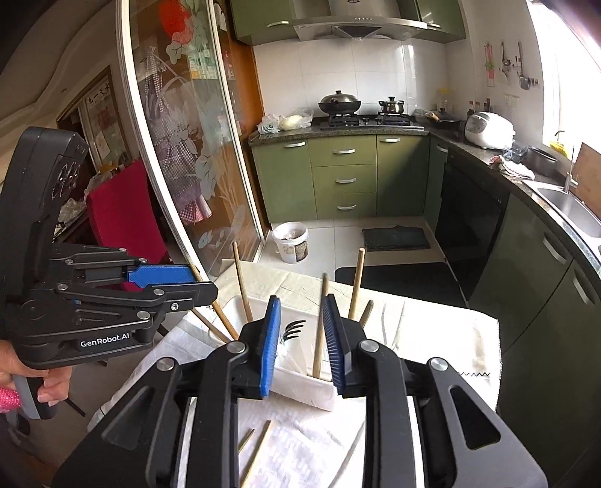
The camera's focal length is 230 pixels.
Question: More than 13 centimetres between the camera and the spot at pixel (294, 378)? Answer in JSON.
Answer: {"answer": true}

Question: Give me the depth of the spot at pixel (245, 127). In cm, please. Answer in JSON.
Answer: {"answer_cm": 147}

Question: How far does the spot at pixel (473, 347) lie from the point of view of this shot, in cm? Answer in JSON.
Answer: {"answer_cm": 28}

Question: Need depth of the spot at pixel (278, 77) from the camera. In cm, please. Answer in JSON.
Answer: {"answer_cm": 160}

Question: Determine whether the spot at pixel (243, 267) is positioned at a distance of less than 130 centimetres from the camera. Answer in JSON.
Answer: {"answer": true}

